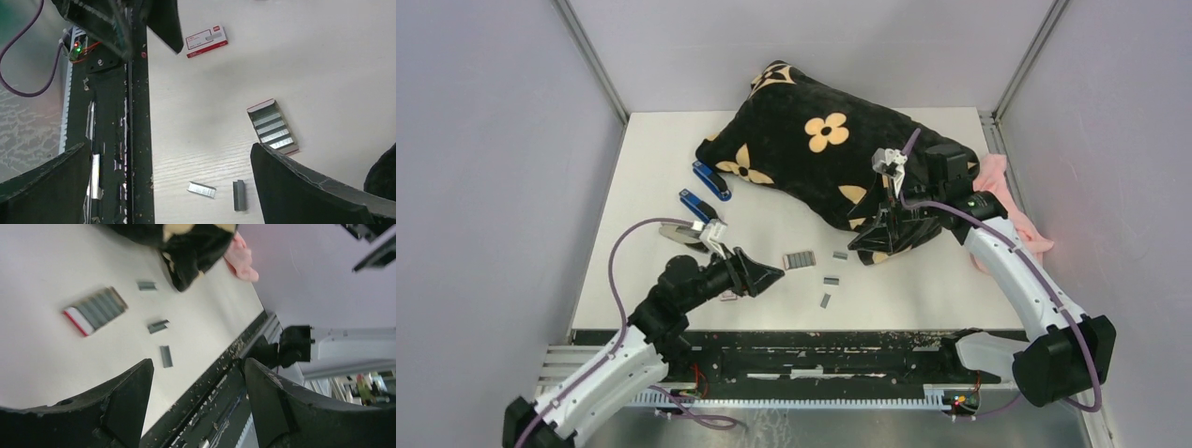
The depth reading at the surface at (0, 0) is 74.2cm.
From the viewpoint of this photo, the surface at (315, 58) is 43.1cm away.
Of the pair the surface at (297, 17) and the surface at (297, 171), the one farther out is the surface at (297, 17).
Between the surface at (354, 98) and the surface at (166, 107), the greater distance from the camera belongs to the surface at (166, 107).
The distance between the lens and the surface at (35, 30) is 64.4cm.
